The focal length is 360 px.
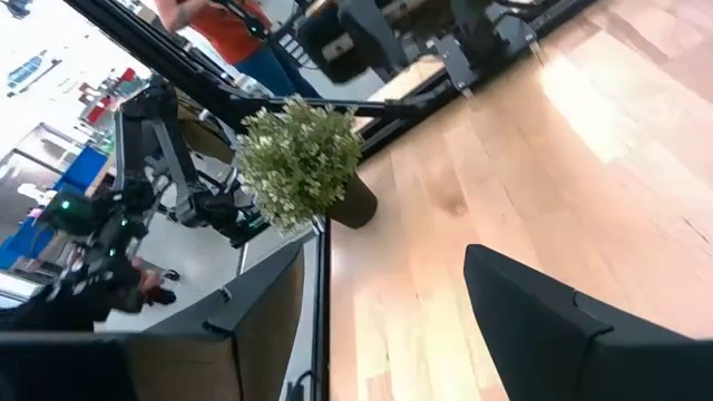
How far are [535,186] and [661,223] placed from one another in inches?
4.68

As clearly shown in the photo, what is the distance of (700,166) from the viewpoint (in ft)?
0.983

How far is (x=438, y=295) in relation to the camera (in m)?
0.406

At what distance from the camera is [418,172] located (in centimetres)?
54.5

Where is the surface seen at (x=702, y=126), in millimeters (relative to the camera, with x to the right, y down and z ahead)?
(306, -64, 315)

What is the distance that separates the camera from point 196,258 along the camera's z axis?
3.408m

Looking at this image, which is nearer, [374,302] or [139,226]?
[374,302]

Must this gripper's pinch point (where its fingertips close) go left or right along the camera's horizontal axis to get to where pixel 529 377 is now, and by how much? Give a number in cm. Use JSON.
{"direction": "right", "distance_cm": 2.6}

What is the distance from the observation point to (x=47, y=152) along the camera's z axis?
11.498 ft

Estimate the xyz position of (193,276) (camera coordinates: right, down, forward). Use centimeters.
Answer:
(-143.8, 69.1, 321.3)

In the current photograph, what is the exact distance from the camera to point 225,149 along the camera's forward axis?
272.2 cm

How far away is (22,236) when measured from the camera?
2.890 m

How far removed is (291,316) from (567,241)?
333 millimetres

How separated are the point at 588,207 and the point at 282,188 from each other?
327 mm

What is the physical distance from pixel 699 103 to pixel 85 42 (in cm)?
474.8

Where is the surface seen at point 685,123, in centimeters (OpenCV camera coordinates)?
(30.1, -6.9, 32.5)

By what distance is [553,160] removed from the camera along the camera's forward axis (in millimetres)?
398

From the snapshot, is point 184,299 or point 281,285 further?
point 184,299

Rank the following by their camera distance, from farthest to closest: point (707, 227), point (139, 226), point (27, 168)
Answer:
point (27, 168) → point (139, 226) → point (707, 227)

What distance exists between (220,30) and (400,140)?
1475mm

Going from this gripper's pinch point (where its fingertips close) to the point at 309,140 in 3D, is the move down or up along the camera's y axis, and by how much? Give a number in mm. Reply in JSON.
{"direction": "up", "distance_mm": 90}

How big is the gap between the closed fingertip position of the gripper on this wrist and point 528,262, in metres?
0.297

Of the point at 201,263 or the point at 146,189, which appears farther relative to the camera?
the point at 201,263

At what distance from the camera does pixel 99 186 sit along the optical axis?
3.151m

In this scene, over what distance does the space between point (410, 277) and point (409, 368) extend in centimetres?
10.5

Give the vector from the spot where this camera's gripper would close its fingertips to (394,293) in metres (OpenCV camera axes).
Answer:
(0.040, 0.099, 0.341)

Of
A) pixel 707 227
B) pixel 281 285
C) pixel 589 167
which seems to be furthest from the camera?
pixel 589 167
